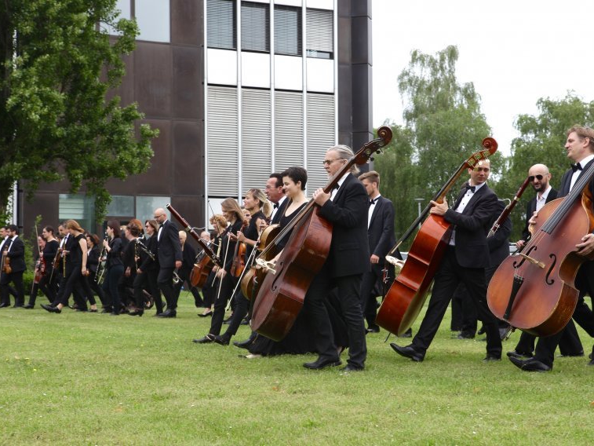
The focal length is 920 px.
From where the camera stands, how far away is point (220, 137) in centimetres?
3394

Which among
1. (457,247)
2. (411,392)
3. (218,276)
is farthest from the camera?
(218,276)

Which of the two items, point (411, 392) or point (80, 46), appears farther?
point (80, 46)

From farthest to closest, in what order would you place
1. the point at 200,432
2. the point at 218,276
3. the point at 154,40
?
the point at 154,40 → the point at 218,276 → the point at 200,432

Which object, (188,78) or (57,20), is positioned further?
(188,78)

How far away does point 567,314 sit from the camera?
7.60 m

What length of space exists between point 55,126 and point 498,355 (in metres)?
17.5

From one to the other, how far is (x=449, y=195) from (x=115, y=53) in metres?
35.3

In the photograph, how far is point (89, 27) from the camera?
25.4m

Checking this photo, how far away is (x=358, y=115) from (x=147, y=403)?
3027 centimetres

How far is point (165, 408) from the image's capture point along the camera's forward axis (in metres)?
6.57

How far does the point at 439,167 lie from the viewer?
55590mm

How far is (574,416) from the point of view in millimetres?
6050

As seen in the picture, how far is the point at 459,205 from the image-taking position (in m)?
9.87

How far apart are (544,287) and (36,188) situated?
2102cm

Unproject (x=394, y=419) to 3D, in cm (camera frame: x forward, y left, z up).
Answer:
(604, -64, -128)

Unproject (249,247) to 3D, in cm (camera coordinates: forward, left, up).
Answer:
(1227, 63, -33)

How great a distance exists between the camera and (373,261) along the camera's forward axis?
1273cm

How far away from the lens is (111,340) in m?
12.2

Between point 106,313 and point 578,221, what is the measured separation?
13.1 meters

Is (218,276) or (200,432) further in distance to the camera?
(218,276)

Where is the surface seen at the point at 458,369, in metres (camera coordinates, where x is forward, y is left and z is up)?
(8.71, -1.52, -1.38)

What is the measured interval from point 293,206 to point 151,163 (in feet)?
77.1
